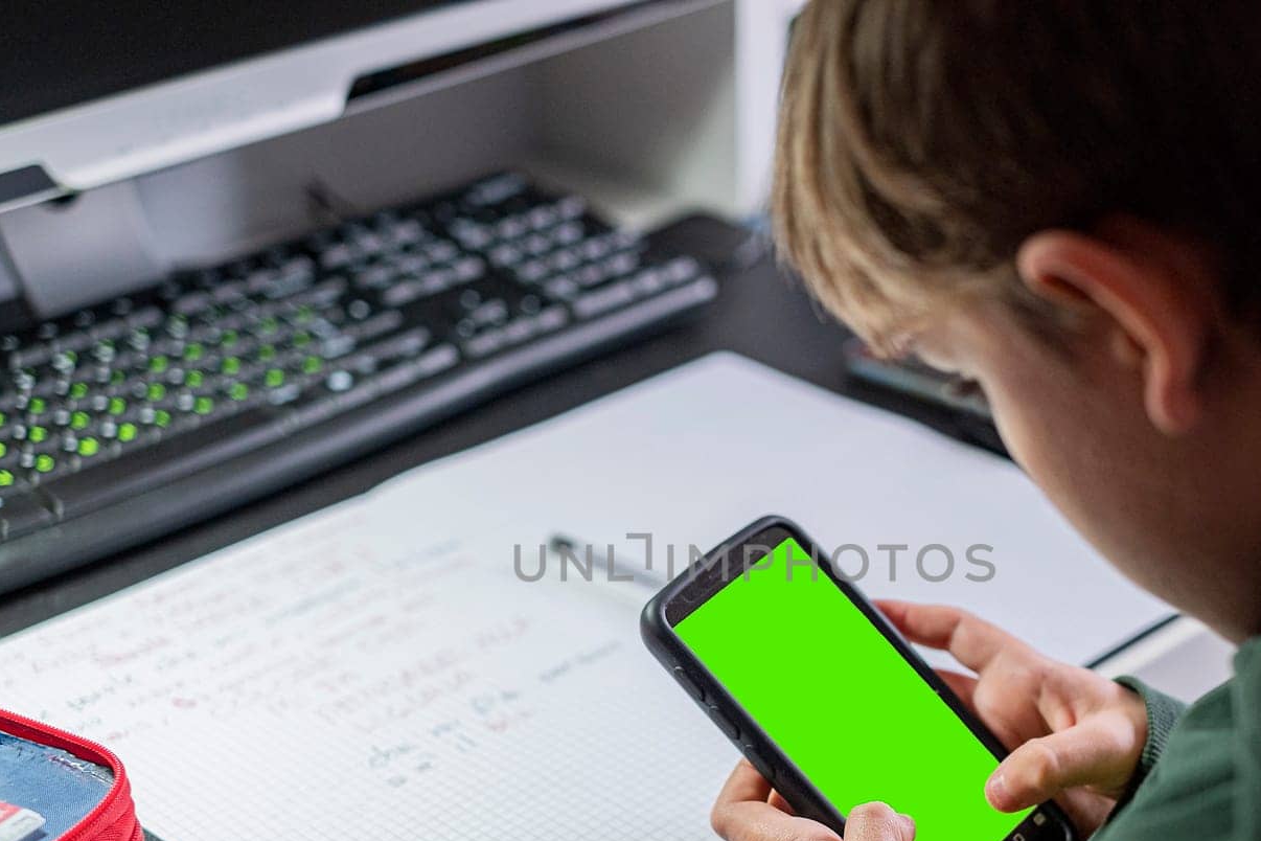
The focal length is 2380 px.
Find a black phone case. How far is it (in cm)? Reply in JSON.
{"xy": [784, 767], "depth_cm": 76.7}
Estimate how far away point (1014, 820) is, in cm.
80.6
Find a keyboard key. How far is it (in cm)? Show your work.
Position in the image: (164, 462)
Opposite edges: (50, 502), (282, 421)
Size in pixels = √((282 − 50)² + (502 − 421)²) = 246 px
Actual size ≈ 9.4 cm
Distance from the camera = focal length × actual size ÷ size in pixels = 2380 × 9.4 ÷ 246 = 90.9 cm
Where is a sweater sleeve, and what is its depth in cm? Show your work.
Position in the image: (1154, 733)
Opposite edges: (1115, 817), (1160, 691)
Size in pixels = √((1160 − 1115)² + (817 − 691)²) = 134 px
Actual size ≈ 4.6 cm
Distance from the camera = focal length × actual size ÷ size in pixels = 2380 × 4.6 ÷ 134 = 81.7 cm
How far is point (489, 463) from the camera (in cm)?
96.8
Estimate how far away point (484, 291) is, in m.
1.041
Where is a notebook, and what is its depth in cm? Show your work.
Position in the image: (513, 681)
Opposite edges: (137, 790), (1040, 497)
Size in pixels = √((1040 − 137)² + (790 − 497)²) = 949 px
Actual size ≈ 33.5 cm
Distance from the camera = focal length × actual size ÷ size in pixels = 2380 × 33.5 ÷ 949 = 84.0 cm
